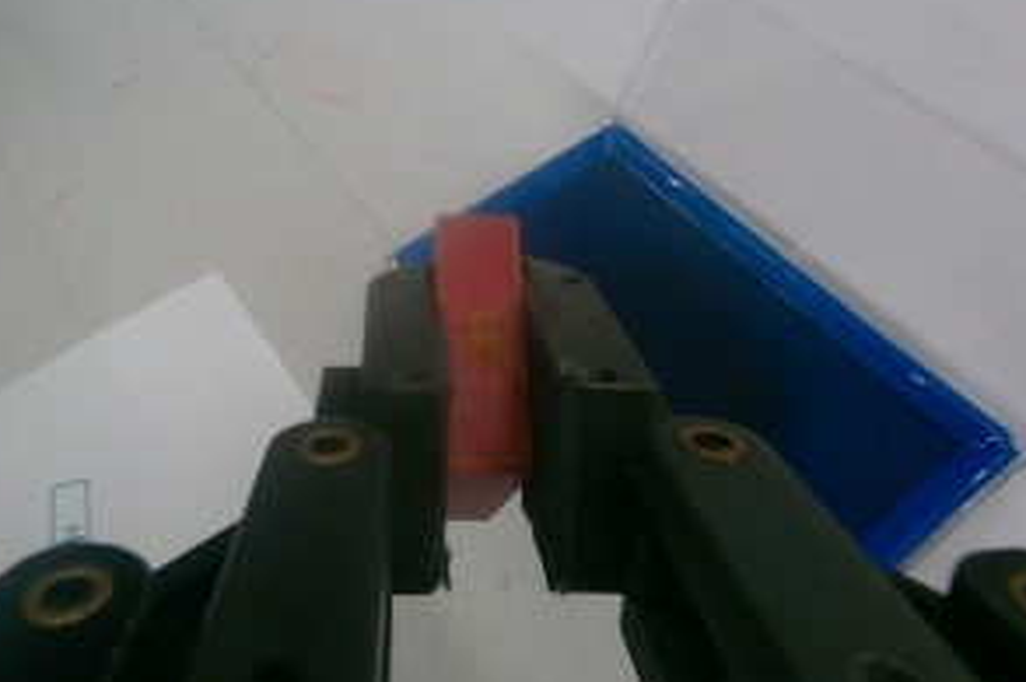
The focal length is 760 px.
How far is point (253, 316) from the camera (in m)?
0.227
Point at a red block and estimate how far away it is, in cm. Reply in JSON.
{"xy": [481, 285], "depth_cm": 9.8}
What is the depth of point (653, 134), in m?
0.251
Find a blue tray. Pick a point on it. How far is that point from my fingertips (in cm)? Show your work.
Where the fingertips would meet: pixel (465, 326), depth ~ 11.2 cm
Blue tray: pixel (768, 361), depth ~ 18.7 cm
Forward = object depth - fingertip depth = 18.7 - 11.2 = 7.5 cm
Right of the fingertips ~ 8.1 cm
Down from the fingertips ~ 1.3 cm
Straight-line distance = sqrt(forward**2 + right**2 + down**2) = sqrt(7.5**2 + 8.1**2 + 1.3**2) = 11.1 cm
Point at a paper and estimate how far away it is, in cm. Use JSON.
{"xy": [103, 452], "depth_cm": 20.6}
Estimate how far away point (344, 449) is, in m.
0.073
